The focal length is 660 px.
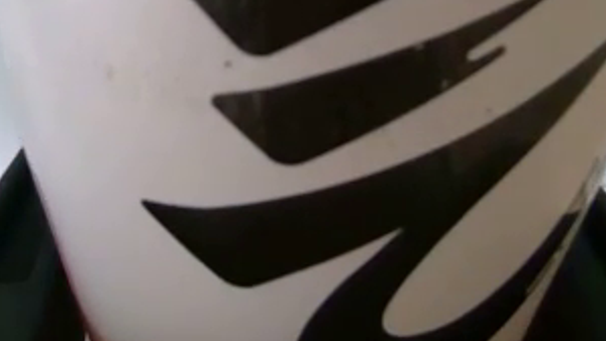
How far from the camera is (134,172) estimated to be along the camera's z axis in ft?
0.209

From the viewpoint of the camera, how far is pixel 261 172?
6.2cm

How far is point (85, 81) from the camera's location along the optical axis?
0.059m

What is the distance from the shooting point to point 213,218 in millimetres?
65

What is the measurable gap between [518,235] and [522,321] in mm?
16

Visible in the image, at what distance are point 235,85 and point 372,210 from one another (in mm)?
19

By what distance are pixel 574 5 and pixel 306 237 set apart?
32mm

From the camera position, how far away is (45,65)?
6.1cm

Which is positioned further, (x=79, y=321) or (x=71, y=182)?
(x=79, y=321)

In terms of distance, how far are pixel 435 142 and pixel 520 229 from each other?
16 mm

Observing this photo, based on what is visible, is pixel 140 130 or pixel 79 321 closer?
pixel 140 130

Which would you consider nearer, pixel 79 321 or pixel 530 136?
pixel 530 136

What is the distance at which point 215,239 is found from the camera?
67 millimetres

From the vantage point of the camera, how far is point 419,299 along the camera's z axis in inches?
2.88

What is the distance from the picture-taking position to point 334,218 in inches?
2.58

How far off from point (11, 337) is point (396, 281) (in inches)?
1.67

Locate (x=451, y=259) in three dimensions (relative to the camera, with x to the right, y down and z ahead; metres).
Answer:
(0.015, 0.009, 0.071)

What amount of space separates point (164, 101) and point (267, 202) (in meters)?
0.014

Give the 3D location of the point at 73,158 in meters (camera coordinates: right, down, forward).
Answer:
(-0.023, -0.001, 0.065)

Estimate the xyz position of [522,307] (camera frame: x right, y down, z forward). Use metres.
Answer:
(0.025, 0.016, 0.080)

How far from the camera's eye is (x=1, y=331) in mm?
72
